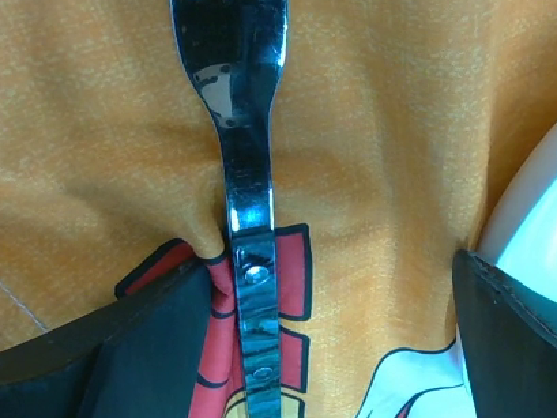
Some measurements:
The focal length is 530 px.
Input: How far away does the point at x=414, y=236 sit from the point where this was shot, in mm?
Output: Its depth is about 149 millimeters.
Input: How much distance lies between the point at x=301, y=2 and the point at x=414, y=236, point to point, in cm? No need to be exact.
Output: I get 7 centimeters.
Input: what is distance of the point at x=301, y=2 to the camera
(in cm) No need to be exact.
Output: Maybe 11 centimeters.
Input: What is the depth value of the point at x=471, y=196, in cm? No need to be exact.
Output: Looks like 14 centimeters.
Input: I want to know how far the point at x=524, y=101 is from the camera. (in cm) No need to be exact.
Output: 13 centimeters, roughly.
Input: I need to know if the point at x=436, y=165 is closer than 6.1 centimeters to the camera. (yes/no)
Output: No.
